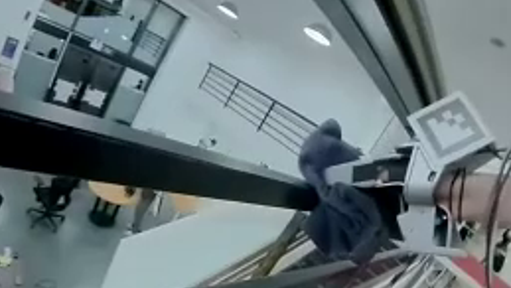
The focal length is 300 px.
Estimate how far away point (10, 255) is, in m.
2.829
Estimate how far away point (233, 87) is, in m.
8.420
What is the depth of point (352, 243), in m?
0.364
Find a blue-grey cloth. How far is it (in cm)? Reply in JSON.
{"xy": [348, 229], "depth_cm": 35.9}
